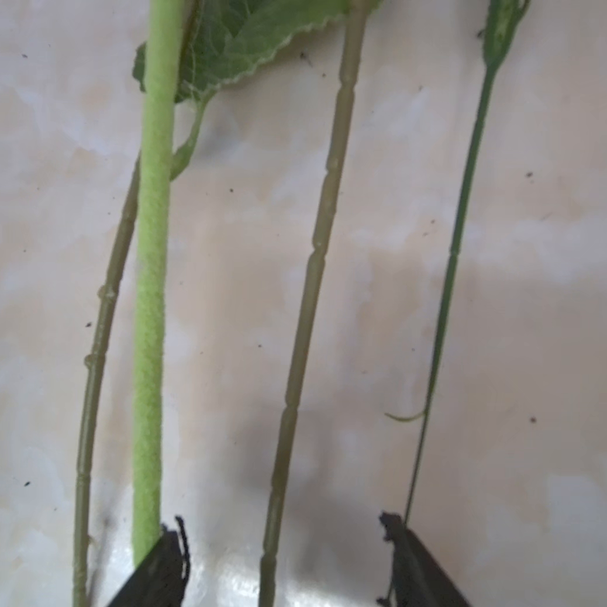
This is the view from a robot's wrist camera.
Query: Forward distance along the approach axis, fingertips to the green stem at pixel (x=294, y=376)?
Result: 1.5 inches
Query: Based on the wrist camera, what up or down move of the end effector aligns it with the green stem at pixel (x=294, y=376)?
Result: up by 1.0 inches
